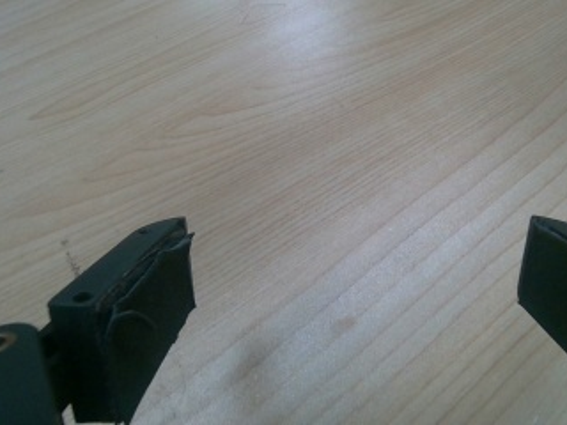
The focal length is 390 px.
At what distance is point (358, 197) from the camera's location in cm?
16.6

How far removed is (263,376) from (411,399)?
0.051 metres

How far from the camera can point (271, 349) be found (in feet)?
0.454

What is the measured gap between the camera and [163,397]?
0.134 m

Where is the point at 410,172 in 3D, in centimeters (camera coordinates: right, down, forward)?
(5.7, -1.8, 17.0)

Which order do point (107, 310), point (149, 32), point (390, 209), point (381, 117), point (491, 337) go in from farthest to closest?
point (149, 32)
point (381, 117)
point (390, 209)
point (491, 337)
point (107, 310)

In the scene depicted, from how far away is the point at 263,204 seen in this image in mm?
169

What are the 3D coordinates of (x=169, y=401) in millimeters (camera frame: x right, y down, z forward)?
(-39, 64, 134)

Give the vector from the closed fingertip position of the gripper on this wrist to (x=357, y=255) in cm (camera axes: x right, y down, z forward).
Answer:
(1.1, 1.0, 4.1)

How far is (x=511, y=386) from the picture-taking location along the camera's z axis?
124 mm

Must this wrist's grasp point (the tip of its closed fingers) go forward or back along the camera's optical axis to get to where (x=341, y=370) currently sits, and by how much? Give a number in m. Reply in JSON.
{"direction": "forward", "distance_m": 0.020}

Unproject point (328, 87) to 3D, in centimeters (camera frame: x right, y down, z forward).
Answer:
(2.4, -6.6, 20.1)

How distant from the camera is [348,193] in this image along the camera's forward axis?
16.8cm

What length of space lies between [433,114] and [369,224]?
71mm

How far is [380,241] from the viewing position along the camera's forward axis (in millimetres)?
155

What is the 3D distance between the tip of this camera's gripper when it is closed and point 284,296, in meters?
0.047

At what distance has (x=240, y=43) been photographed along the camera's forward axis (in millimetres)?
225

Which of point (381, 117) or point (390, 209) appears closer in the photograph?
point (390, 209)

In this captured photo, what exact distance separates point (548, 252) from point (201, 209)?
0.131 meters

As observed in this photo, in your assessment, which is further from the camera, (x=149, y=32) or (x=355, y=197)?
(x=149, y=32)

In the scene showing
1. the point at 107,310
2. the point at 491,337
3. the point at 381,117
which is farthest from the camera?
the point at 381,117

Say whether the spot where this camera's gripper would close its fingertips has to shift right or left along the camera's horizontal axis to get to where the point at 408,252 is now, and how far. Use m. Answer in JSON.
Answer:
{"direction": "right", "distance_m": 0.032}

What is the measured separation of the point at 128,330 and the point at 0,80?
223 millimetres

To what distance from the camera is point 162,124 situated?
0.198 metres

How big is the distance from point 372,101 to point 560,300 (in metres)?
0.139

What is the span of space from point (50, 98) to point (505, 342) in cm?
24.5

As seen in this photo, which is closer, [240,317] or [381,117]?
[240,317]
